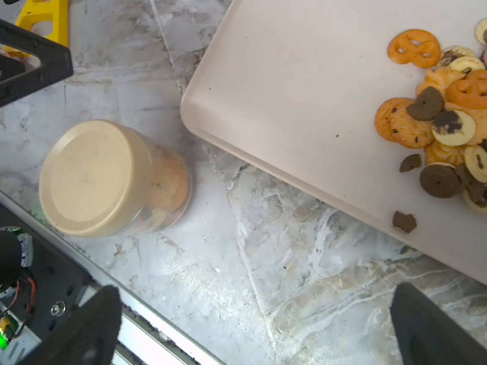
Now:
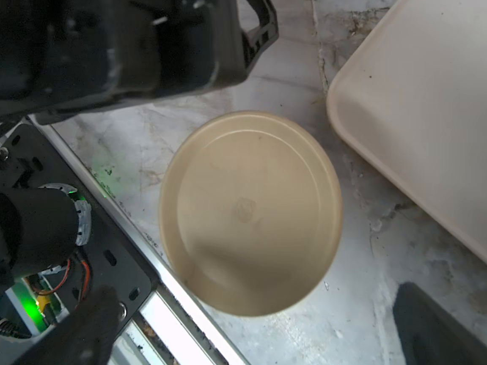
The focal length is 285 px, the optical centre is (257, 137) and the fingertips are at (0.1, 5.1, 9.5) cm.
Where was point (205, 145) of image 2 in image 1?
[60, 150]
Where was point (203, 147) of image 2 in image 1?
[59, 152]
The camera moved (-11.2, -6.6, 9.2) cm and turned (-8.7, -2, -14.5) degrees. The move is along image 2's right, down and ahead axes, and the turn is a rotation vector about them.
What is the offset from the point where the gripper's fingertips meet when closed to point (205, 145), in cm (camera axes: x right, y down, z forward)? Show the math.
In image 1: (60, 150)
Lens distortion: small
With the camera's turn undone = (60, 150) rotated by (8.7, 2, 14.5) degrees = (79, 59)
Disparity in x = 79 − 205 = -126 px
Pixels from centre = 79 − 257 = -178 px
Depth = (focal length × move right − pixels from centre × move ahead) ÷ disparity = (285 × (-11.2) − (-178) × 9.2) ÷ (-126) = (-3192 − (-1637.6)) ÷ (-126) = -1554.4 ÷ (-126) = 12.3 cm
Right of the camera = (x − centre x) × depth ÷ focal length = (205 − 257) × 12.3 ÷ 285 = -2.2 cm
Down from the camera = (y − centre y) × depth ÷ focal length = (145 − 137) × 12.3 ÷ 285 = 0.3 cm
From the fingertips = (right, down, depth) − fingertips = (-2.2, 0.3, 12.3) − (0.1, 5.1, 9.5) = (-2.3, -4.8, 2.8) cm
Between the fingers? no
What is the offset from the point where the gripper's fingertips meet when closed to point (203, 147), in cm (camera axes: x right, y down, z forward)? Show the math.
In image 1: (59, 152)
Lens distortion: small
With the camera's turn undone = (59, 152) rotated by (8.7, 2, 14.5) degrees = (78, 61)
Disparity in x = 78 − 203 = -125 px
Pixels from centre = 78 − 257 = -179 px
Depth = (focal length × move right − pixels from centre × move ahead) ÷ disparity = (285 × (-11.2) − (-179) × 9.2) ÷ (-125) = (-3192 − (-1646.8)) ÷ (-125) = -1545.2 ÷ (-125) = 12.4 cm
Right of the camera = (x − centre x) × depth ÷ focal length = (203 − 257) × 12.4 ÷ 285 = -2.3 cm
Down from the camera = (y − centre y) × depth ÷ focal length = (147 − 137) × 12.4 ÷ 285 = 0.4 cm
From the fingertips = (right, down, depth) − fingertips = (-2.3, 0.4, 12.4) − (0.1, 5.1, 9.5) = (-2.4, -4.7, 2.9) cm
Between the fingers? no
